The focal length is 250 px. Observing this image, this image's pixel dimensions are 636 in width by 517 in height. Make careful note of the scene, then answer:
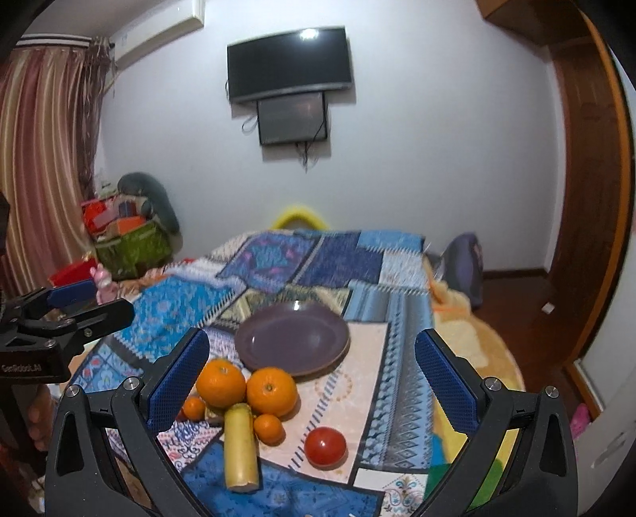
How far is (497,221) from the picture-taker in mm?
1343

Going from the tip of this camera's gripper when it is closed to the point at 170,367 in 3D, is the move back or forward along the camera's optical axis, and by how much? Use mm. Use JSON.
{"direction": "back", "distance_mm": 51}

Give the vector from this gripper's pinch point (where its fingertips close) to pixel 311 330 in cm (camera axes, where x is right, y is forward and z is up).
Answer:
(0.2, 30.2, -8.4)

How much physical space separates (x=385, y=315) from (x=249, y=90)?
55.07 inches

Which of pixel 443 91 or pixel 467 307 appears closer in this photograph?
pixel 467 307

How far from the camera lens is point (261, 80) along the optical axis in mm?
1110

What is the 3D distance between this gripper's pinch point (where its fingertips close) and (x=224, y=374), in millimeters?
190

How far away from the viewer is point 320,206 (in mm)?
1478

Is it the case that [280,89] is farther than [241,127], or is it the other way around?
[241,127]

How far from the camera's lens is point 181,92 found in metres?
1.22

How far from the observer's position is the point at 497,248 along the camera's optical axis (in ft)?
4.68

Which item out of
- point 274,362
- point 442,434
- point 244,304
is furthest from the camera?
point 244,304

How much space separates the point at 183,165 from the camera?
1444mm

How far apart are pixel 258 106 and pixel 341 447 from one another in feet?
4.94

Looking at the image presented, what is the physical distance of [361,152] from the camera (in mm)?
1311

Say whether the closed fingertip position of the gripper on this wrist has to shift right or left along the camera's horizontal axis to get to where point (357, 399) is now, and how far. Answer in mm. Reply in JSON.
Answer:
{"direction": "right", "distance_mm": 64}

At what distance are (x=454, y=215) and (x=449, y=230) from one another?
105mm

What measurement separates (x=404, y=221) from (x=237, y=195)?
1.08 m

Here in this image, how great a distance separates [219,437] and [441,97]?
1744 millimetres

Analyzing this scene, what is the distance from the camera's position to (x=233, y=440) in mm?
208

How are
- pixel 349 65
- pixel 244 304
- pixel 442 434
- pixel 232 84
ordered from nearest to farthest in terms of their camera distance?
1. pixel 442 434
2. pixel 244 304
3. pixel 349 65
4. pixel 232 84

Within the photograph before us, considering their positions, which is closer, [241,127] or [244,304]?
[244,304]

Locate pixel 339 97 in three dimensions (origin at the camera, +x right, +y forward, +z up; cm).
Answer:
(16.7, 118.3, 96.0)

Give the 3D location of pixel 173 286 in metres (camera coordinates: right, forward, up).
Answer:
(-0.348, 0.554, -0.058)

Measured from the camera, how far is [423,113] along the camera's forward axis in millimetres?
1148

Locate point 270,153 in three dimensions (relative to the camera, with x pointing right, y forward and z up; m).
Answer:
(-0.244, 1.374, 0.665)

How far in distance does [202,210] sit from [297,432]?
161.5 centimetres
